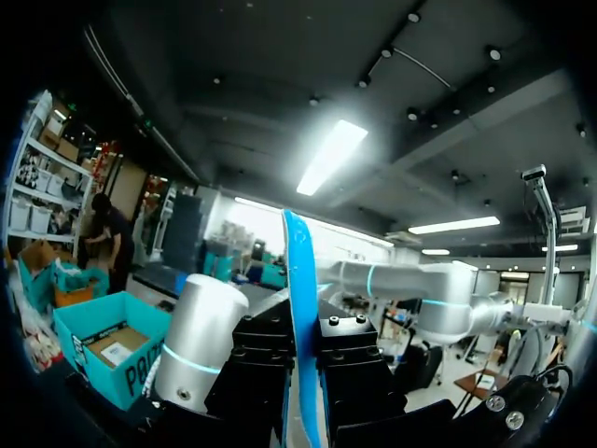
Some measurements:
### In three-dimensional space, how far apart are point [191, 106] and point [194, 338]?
approximately 11.3 ft

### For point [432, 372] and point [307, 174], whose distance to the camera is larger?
point [307, 174]

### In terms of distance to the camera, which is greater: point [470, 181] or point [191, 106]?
point [470, 181]

